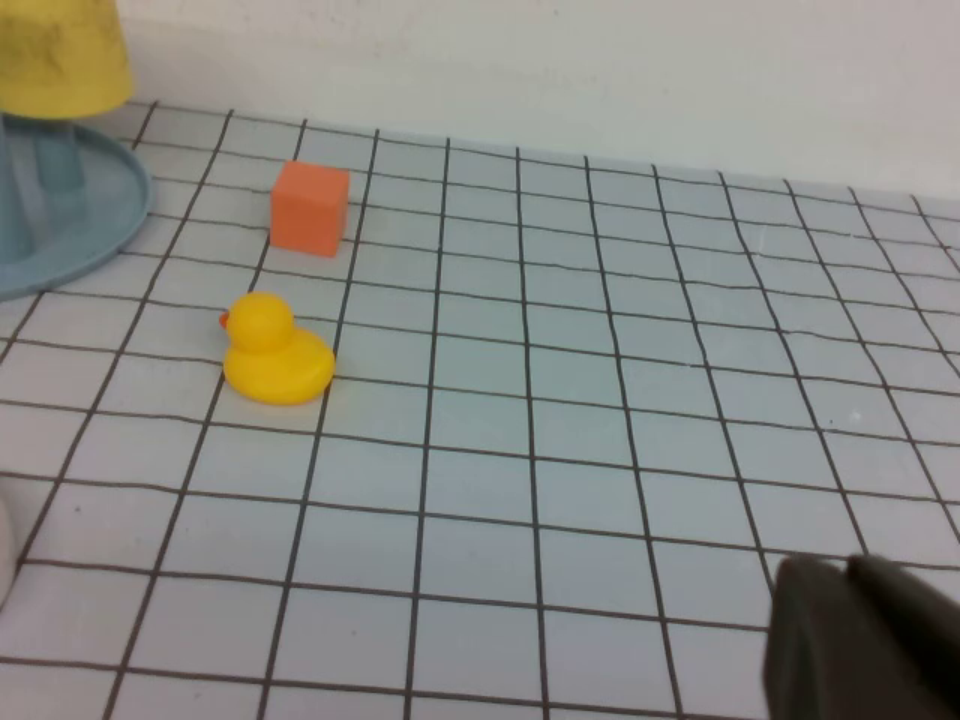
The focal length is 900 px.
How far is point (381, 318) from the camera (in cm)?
45.3
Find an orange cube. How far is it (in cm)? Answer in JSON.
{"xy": [308, 195], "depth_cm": 46.5}
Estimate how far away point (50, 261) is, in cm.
44.2
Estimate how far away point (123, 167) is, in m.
0.515
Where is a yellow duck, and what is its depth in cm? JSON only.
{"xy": [278, 363], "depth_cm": 39.0}
